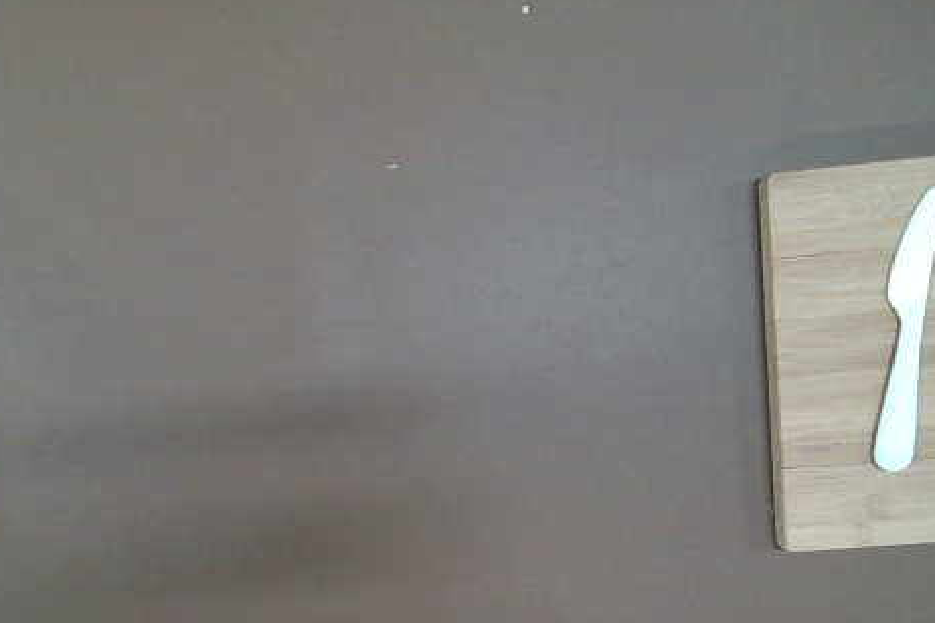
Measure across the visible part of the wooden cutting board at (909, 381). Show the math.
Real size: about 23.5 cm
Endpoints: (898, 161), (918, 540)
Apparent size = sqrt((918 - 898)^2 + (540 - 161)^2) = 380 px
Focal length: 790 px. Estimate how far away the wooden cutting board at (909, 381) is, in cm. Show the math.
Depth = focal length * real size / apparent size = 790 * 23.5 / 380 = 48.9 cm
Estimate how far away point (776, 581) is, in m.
0.510
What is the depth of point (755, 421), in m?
0.501
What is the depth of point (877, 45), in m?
0.474
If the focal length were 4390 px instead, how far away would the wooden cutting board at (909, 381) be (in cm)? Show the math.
Depth = focal length * real size / apparent size = 4390 * 23.5 / 380 = 271.5 cm
